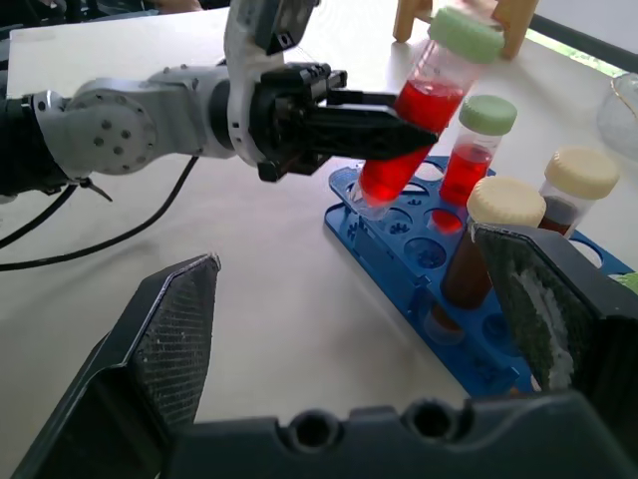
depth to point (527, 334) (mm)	79
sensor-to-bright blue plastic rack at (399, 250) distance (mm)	265
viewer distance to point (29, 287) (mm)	263
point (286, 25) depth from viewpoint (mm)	214
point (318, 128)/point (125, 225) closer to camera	point (318, 128)
